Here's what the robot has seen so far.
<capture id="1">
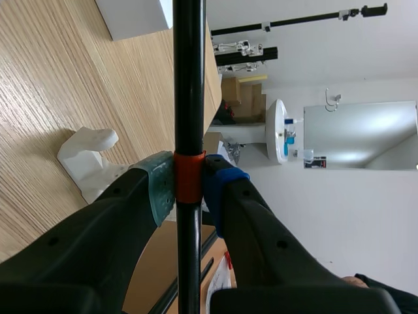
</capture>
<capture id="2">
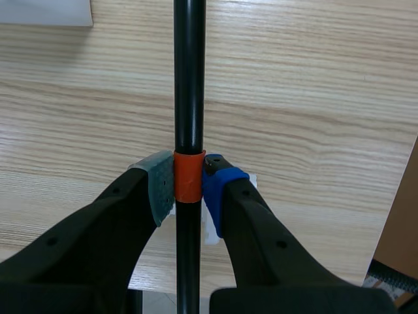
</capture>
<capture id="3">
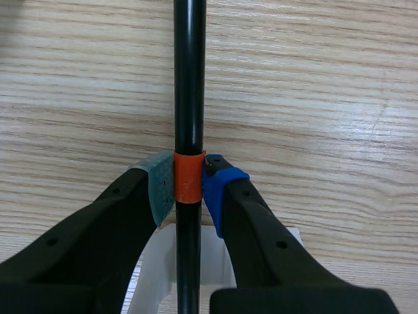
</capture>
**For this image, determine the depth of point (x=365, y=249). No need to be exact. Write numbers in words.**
Fifteen centimetres.

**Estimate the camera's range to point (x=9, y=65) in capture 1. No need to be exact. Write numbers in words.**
Twenty centimetres.

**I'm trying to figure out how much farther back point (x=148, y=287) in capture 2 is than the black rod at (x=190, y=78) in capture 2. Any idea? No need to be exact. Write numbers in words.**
Sixteen centimetres.

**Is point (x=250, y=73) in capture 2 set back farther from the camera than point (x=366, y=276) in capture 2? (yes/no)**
No.

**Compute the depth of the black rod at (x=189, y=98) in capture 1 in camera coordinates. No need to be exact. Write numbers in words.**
Ten centimetres.

